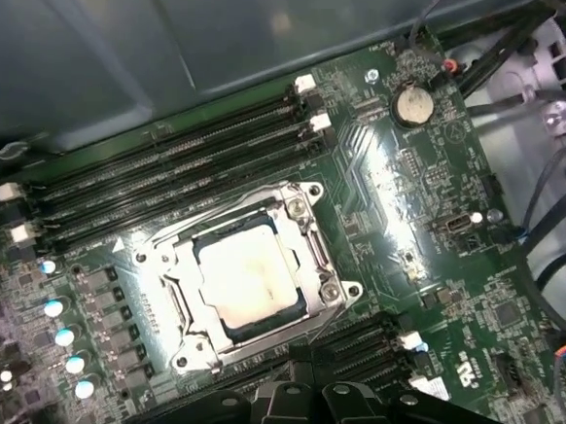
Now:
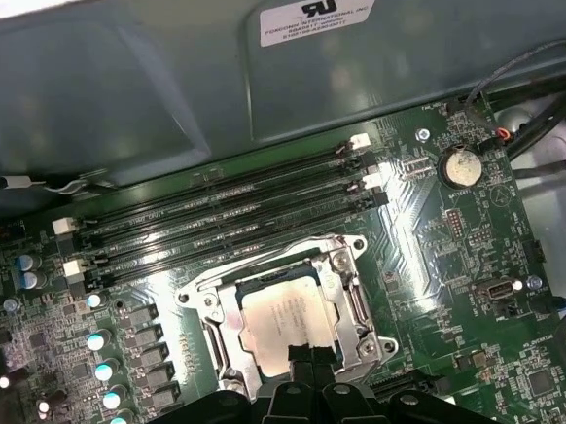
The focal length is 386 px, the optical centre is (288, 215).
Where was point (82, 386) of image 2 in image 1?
[45, 355]
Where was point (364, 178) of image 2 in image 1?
[311, 120]
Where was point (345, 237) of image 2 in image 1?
[300, 184]
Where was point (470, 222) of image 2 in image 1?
[426, 160]
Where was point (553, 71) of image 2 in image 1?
[502, 3]
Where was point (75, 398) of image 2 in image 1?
[39, 367]
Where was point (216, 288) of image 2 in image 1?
[173, 245]
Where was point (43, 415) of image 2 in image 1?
[7, 386]
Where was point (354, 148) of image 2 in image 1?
[299, 91]
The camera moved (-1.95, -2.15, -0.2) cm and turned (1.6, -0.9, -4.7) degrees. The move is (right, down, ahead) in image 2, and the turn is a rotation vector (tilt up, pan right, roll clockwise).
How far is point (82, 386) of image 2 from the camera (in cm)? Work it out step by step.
Match in image 1: (45, 355)
Lens distortion: small
Corrected for the turn = (45, 355) rotated by (-1.6, 0.9, 4.7) degrees = (40, 346)
Disparity in x = 40 − 82 = -42 px
Pixels from centre = 40 − 288 = -248 px
Depth = (focal length × move right − pixels from centre × move ahead) / disparity = (386 × (-1.95) − (-248) × (-0.2)) / (-42) = (-752.7 − 49.6) / (-42) = -802.3 / (-42) = 19.1 cm
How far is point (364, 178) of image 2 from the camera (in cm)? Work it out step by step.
Match in image 1: (311, 120)
Lens distortion: small
Corrected for the turn = (311, 120) rotated by (-1.6, 0.9, 4.7) degrees = (324, 134)
Disparity in y = 134 − 178 = -44 px
Pixels from centre = 134 − 215 = -81 px
Depth = (focal length × move down − pixels from centre × move ahead) / disparity = (386 × (-2.15) − (-81) × (-0.2)) / (-44) = (-829.9 − 16.2) / (-44) = -846.1 / (-44) = 19.2 cm
